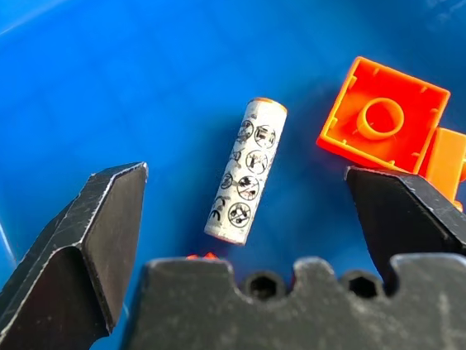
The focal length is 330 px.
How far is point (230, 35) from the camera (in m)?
0.13
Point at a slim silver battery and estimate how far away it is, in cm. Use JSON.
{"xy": [230, 218], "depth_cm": 10.4}
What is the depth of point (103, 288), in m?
0.07
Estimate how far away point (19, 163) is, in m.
0.13
